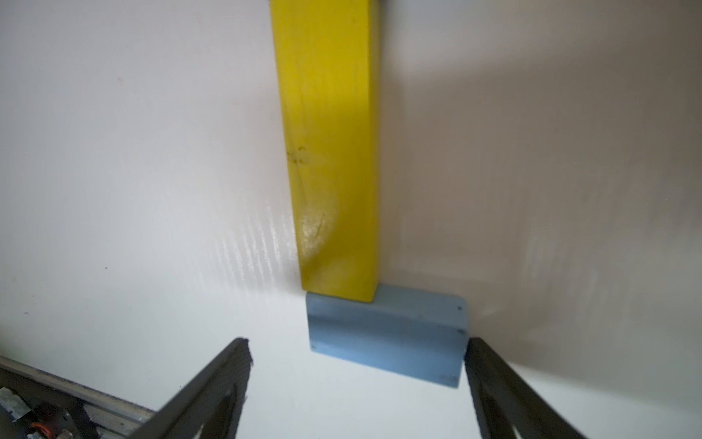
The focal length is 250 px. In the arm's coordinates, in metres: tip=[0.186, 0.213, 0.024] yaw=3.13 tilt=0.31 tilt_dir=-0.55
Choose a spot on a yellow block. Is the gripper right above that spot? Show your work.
Yellow block: at (325, 32)
Where the gripper would land: (357, 348)
Error right in the image: about -0.010 m
Error up in the image: about 0.102 m
Image right, in the arm's axes = (cos(yaw), sin(yaw)) = (cos(3.13), sin(3.13)) = (-1.000, 0.012)
Image up, in the arm's axes = (-sin(yaw), cos(yaw)) = (-0.012, -1.000)
Move = error right * image right + error up * image up = -0.010 * (-1.000, 0.012) + 0.102 * (-0.012, -1.000) = (0.009, -0.102) m
Target = tip + move = (0.186, 0.213) + (0.009, -0.102) = (0.195, 0.111) m
Distance to move = sqrt(0.009^2 + (-0.102)^2) = 0.102 m
Lined up (within 0.02 m)? 0.102 >= 0.02, so no
